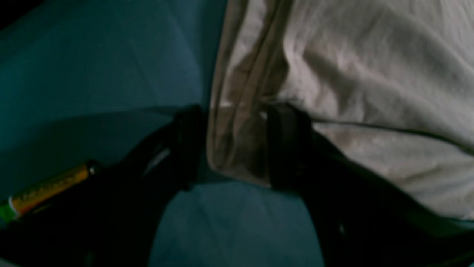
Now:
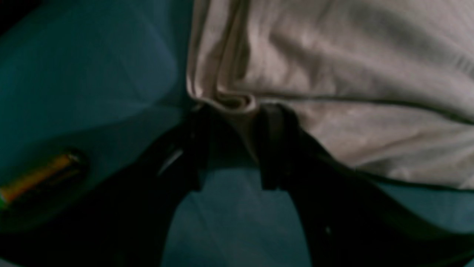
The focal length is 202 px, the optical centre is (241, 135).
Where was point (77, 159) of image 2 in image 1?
[93, 171]
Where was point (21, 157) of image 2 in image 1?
[34, 165]
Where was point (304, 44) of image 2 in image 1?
[340, 66]
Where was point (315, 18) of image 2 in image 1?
[354, 38]
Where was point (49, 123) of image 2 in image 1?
[64, 130]
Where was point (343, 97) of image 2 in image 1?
[370, 124]
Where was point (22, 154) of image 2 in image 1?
[35, 161]
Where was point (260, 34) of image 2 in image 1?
[295, 50]
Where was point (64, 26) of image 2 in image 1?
[83, 24]
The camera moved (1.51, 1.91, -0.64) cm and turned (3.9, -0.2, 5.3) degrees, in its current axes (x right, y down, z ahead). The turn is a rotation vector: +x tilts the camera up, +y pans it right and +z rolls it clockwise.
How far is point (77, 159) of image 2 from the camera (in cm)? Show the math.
Same point in image 1: (93, 171)
Lens distortion: small
Corrected for the turn = (93, 171) rotated by (-3.9, 0.2, -5.3) degrees = (96, 199)
Parallax in y = 199 - 159 = 40 px
Pixels from centre = 199 - 135 = 64 px
Depth = (focal length × move down - pixels from centre × move ahead) / parallax = (202 × 1.91 - 64 × (-0.64)) / 40 = (385.82 - (-40.96)) / 40 = 426.78 / 40 = 10.7 cm
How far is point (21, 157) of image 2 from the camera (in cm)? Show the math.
Same point in image 1: (34, 165)
Lens distortion: small
Corrected for the turn = (34, 165) rotated by (-3.9, 0.2, -5.3) degrees = (37, 198)
Parallax in y = 198 - 157 = 41 px
Pixels from centre = 198 - 135 = 63 px
Depth = (focal length × move down - pixels from centre × move ahead) / parallax = (202 × 1.91 - 63 × (-0.64)) / 41 = (385.82 - (-40.32)) / 41 = 426.14 / 41 = 10.4 cm
